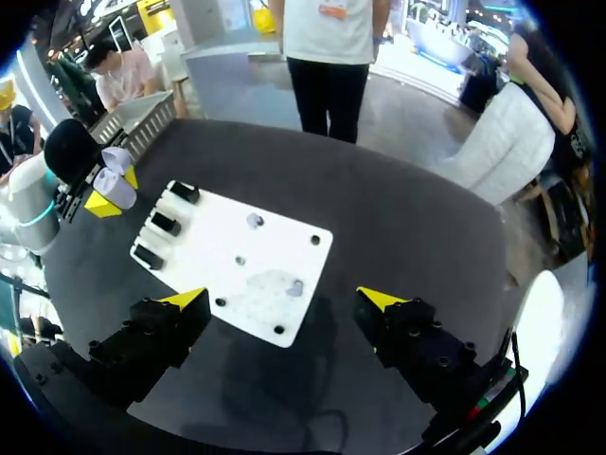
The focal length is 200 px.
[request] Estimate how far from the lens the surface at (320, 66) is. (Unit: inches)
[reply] 22.7 inches, roughly.
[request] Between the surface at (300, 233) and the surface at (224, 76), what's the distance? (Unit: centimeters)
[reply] approx 176.8 centimeters
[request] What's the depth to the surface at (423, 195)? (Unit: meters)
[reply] It's about 0.280 meters away.
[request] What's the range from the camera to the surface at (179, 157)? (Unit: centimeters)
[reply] Around 35.4 centimeters.
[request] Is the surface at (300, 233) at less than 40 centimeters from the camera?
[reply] Yep.
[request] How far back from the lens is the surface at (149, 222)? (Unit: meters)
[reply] Roughly 0.287 meters.
